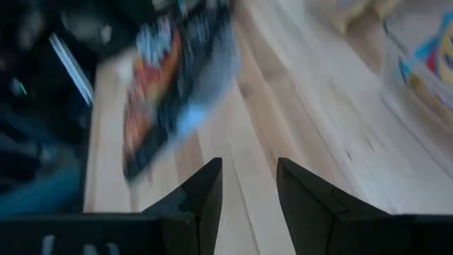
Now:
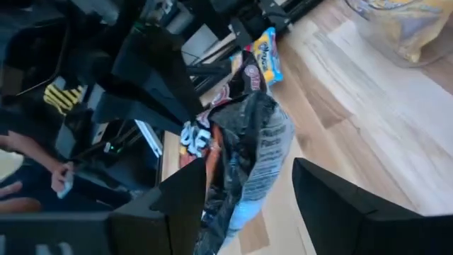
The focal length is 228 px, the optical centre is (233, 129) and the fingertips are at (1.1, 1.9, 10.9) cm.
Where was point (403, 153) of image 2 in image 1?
[326, 107]
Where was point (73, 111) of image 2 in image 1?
out of view
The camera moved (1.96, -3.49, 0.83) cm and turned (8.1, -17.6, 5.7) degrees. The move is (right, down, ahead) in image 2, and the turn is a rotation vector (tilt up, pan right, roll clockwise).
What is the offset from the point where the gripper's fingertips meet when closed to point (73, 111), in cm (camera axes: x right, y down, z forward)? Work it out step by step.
Same point in image 1: out of view, so can't triangulate
Depth by eye ≈ 17.9 cm
Right of the camera = (x − centre x) × depth ÷ focal length = (73 − 233) × 17.9 ÷ 228 = -12.6 cm
Down from the camera = (y − centre y) × depth ÷ focal length = (111 − 129) × 17.9 ÷ 228 = -1.4 cm
From the fingertips = (right, down, depth) − fingertips = (-12.6, -1.4, 17.9) − (1.1, 1.9, 10.9) = (-13.7, -3.3, 7.0) cm
Between the fingers? no
